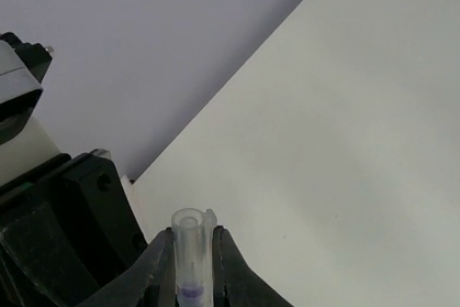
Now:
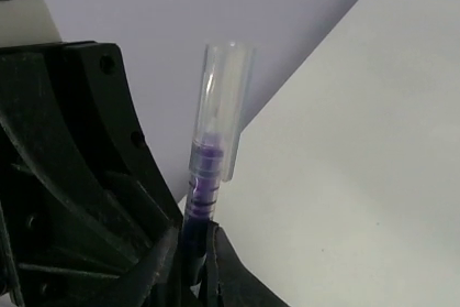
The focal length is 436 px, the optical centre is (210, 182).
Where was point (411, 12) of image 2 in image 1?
[384, 1]
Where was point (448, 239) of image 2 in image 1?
[405, 240]
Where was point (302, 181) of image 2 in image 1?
[272, 166]
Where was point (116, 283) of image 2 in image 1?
on the gripper
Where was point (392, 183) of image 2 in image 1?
[357, 180]
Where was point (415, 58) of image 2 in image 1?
[385, 53]
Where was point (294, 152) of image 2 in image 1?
[265, 135]
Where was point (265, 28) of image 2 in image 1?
[238, 0]
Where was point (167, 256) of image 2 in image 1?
on the gripper
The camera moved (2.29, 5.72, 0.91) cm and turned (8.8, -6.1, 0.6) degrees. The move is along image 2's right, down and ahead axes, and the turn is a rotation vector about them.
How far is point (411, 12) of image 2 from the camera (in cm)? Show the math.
Match in image 1: (384, 1)
Lens distortion: small
With the camera's turn undone = (384, 1) rotated by (-8.8, 6.1, -0.6) degrees = (428, 67)
Shift in y = 67 − 12 = 55 px
Pixels from centre = 67 − 182 = -115 px
Depth = (focal length × move down − pixels from centre × move ahead) ÷ shift = (436 × 5.72 − (-115) × 0.91) ÷ 55 = (2493.92 − (-104.65)) ÷ 55 = 2598.57 ÷ 55 = 47.2 cm
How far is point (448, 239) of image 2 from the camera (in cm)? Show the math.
Match in image 1: (405, 240)
Lens distortion: small
With the camera's turn undone = (405, 240) rotated by (-8.8, 6.1, -0.6) degrees = (473, 313)
Shift in y = 313 − 239 = 74 px
Pixels from centre = 313 − 182 = 131 px
Depth = (focal length × move down − pixels from centre × move ahead) ÷ shift = (436 × 5.72 − 131 × 0.91) ÷ 74 = (2493.92 − 119.21) ÷ 74 = 2374.71 ÷ 74 = 32.1 cm
